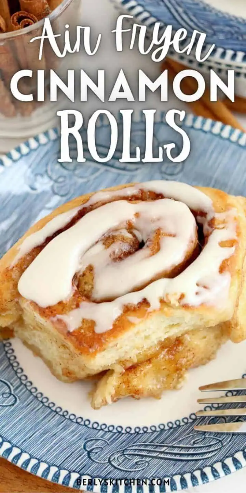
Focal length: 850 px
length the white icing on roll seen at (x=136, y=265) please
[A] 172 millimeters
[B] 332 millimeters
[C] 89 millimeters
[C]

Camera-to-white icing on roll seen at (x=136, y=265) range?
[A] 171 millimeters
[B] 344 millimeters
[B]

